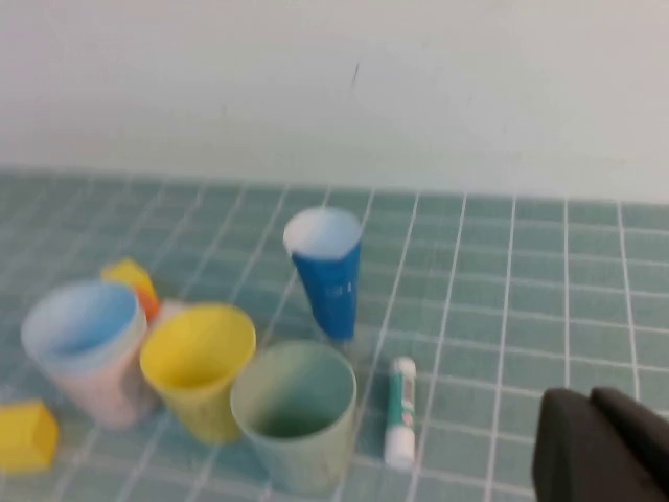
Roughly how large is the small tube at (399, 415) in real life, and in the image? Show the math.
True size ≈ 8.0 cm
Endpoints: (399, 467), (400, 358)
Apparent size = √((400 − 399)² + (467 − 358)²) = 109 px
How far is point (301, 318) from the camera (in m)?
0.527
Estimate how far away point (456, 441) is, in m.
0.434
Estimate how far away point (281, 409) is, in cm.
43.4
